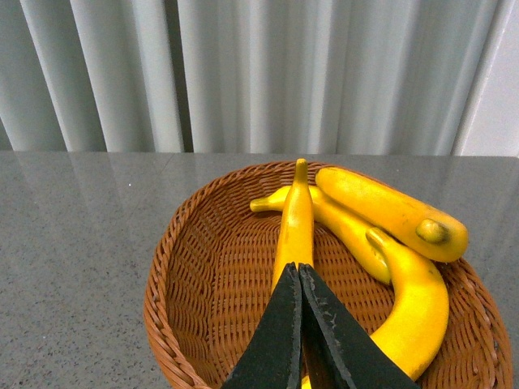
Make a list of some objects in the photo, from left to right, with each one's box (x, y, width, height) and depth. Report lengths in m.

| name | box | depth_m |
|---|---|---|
| brown wicker basket | [144, 161, 369, 228] | 0.305 |
| yellow banana | [250, 186, 140, 98] | 0.335 |
| yellow banana | [272, 159, 42, 132] | 0.304 |
| yellow banana | [315, 167, 153, 96] | 0.211 |
| yellow banana | [367, 228, 82, 152] | 0.214 |

